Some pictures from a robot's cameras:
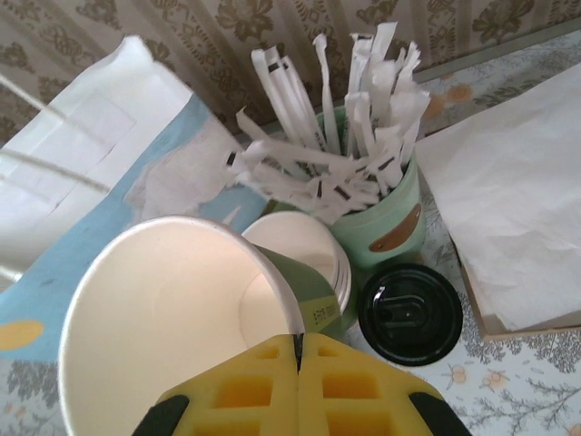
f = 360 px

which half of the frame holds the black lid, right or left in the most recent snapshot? Right
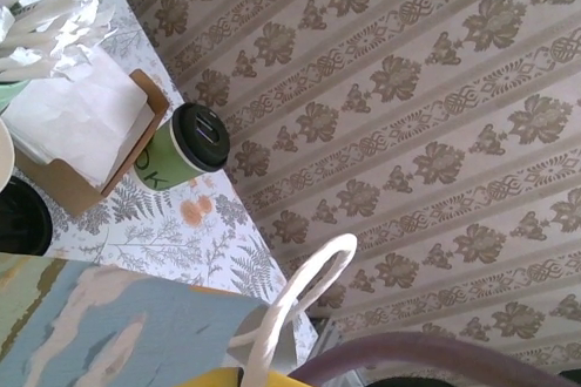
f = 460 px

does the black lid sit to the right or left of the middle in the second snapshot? Left
